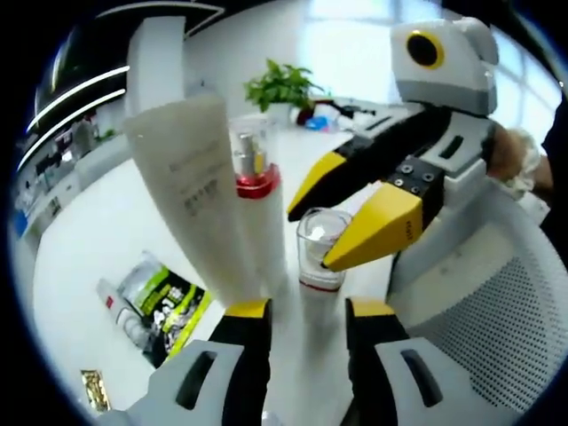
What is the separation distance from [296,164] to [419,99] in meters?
0.390

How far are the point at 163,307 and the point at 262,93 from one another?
0.932 m

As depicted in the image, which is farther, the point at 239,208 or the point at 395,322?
the point at 239,208

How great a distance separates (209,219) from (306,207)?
0.054 m

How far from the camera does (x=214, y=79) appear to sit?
204.4cm

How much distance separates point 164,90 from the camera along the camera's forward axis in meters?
1.551

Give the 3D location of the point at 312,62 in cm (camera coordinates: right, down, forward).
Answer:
(12.6, -181.9, 163.6)

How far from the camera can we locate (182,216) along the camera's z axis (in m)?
0.071

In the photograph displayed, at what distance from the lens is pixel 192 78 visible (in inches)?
81.33

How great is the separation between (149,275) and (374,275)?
294mm

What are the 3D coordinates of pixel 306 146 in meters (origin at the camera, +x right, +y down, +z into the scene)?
(0.016, -0.241, 0.601)

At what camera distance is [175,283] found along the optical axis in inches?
7.20

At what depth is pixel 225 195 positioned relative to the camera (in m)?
0.096

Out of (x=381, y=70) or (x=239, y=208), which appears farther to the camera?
(x=381, y=70)

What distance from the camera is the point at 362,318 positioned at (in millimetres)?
79

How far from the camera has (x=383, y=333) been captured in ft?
0.214

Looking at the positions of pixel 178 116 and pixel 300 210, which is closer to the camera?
pixel 178 116

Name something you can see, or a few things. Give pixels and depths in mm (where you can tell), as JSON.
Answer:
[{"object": "green potted plant", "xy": [282, 89], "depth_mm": 686}, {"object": "small gold sachet", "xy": [95, 388]}]
